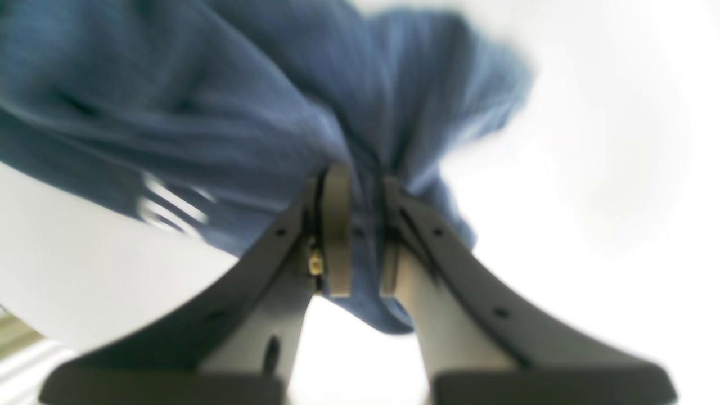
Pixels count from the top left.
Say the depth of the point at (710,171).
about 6.5 in
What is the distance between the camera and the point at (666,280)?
about 7.0 in
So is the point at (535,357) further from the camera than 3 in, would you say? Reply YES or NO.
NO
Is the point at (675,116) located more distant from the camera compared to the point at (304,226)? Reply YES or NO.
YES
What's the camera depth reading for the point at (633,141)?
about 6.5 in
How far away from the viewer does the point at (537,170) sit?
about 6.8 in
